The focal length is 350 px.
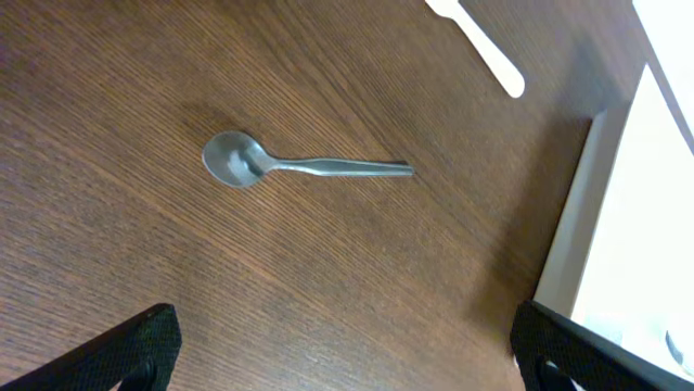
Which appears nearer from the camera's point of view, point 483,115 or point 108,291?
point 108,291

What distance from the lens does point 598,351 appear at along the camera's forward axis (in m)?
0.07

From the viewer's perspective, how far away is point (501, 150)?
29.8 cm

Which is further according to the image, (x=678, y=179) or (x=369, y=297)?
(x=678, y=179)

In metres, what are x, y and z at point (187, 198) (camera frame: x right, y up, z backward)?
(-0.078, -0.001, -0.170)

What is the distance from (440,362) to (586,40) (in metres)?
0.37

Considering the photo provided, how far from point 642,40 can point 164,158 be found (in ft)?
1.93

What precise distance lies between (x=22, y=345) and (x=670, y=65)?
2.368 feet

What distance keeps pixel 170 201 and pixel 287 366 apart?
10.9cm

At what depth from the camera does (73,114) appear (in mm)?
148

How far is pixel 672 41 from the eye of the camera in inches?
18.34

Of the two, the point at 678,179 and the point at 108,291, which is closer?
the point at 108,291

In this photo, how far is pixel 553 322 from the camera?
0.256 feet

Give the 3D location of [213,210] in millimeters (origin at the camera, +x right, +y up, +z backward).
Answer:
(-68, -7, -177)

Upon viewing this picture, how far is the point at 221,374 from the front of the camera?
176 mm

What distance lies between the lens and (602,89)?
1.303 feet

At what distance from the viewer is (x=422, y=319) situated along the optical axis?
247 millimetres
